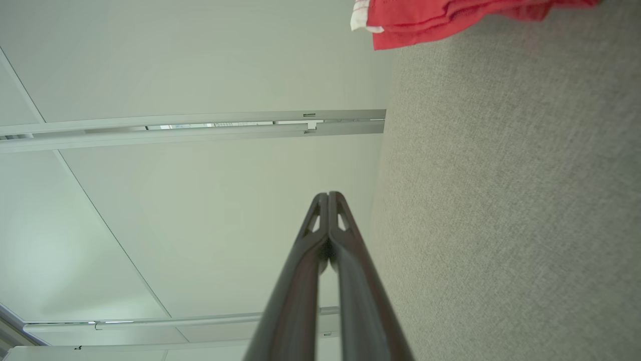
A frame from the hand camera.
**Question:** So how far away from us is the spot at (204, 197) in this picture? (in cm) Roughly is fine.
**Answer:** 74 centimeters.

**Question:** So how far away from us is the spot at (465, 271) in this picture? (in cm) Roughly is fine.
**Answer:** 20 centimeters.

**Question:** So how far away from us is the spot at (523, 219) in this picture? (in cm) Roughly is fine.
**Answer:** 14 centimeters.

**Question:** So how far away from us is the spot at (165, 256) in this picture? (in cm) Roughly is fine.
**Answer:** 85 centimeters.

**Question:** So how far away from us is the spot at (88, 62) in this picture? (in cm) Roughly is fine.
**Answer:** 54 centimeters.

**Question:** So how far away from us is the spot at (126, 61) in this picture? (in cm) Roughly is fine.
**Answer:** 55 centimeters.

